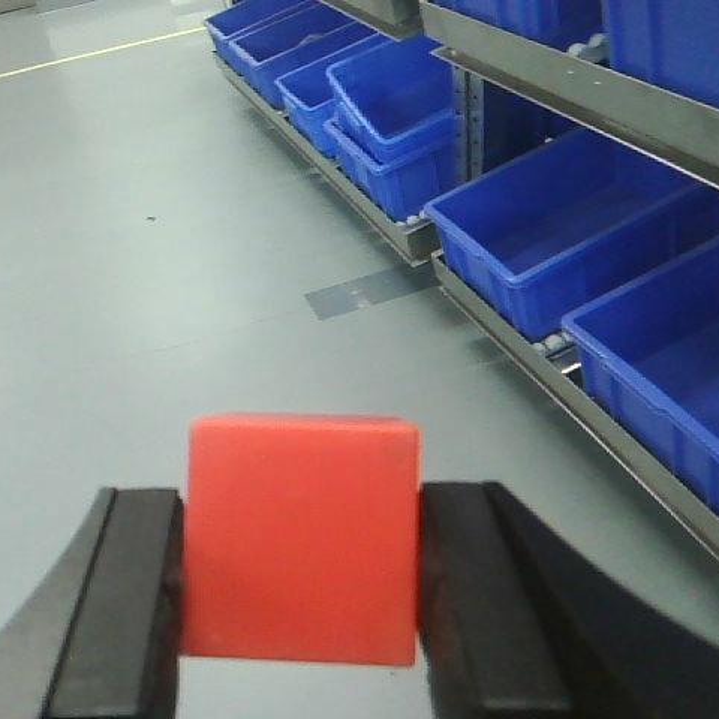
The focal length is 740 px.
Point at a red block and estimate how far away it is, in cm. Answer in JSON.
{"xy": [303, 508], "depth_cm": 10.8}
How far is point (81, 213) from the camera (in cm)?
248.6
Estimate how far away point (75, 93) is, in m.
3.48
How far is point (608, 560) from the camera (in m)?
1.23
